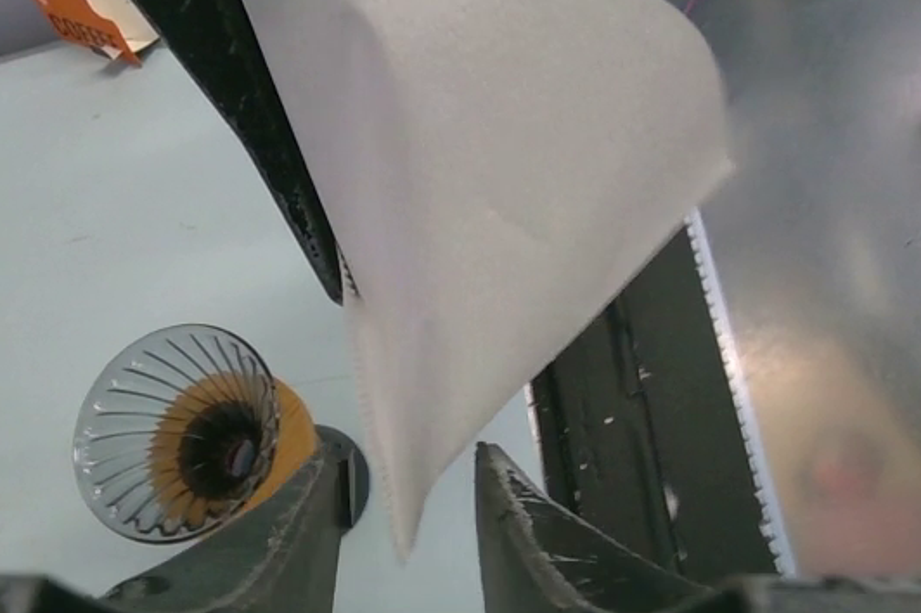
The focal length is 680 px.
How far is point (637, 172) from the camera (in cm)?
11.7
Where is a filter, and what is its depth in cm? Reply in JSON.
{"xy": [177, 428], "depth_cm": 38.6}
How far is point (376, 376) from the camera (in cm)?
13.4
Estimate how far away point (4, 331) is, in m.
0.63
